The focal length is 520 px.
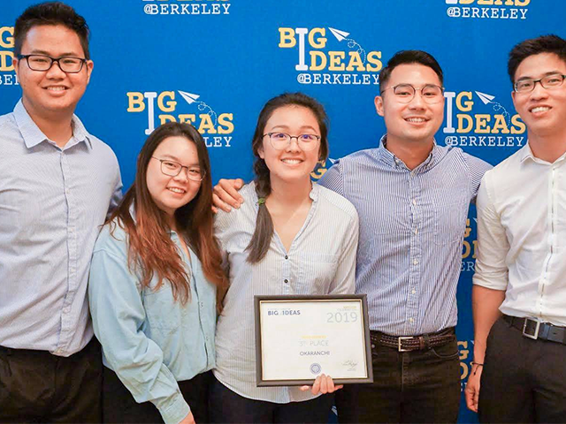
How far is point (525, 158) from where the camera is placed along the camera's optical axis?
204 centimetres

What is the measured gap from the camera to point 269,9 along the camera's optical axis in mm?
2496

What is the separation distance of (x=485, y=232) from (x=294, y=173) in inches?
34.3

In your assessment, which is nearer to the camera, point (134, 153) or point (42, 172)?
point (42, 172)

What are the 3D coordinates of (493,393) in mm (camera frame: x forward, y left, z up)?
(2037, -817, -707)

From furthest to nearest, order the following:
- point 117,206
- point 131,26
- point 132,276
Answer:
point 131,26 → point 117,206 → point 132,276

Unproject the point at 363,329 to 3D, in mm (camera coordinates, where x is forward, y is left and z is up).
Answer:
(1809, -279, -404)

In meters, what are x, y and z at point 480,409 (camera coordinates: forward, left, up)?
(2.10, -0.79, -0.79)

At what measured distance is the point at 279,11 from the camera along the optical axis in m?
2.50

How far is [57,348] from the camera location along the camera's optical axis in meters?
1.79

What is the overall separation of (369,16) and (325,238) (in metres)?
1.25

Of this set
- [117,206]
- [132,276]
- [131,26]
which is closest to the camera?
[132,276]

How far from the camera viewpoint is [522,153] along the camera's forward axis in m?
2.08

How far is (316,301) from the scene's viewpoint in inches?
70.5

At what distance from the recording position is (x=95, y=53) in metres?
2.47

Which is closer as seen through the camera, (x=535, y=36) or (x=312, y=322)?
(x=312, y=322)

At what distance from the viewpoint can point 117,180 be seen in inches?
83.0

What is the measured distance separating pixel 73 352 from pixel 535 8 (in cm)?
263

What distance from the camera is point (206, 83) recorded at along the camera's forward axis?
2.52 metres

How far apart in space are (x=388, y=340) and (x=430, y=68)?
43.3 inches

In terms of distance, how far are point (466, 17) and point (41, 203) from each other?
83.3 inches

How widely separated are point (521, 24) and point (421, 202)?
1.24 meters

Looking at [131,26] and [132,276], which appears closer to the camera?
[132,276]
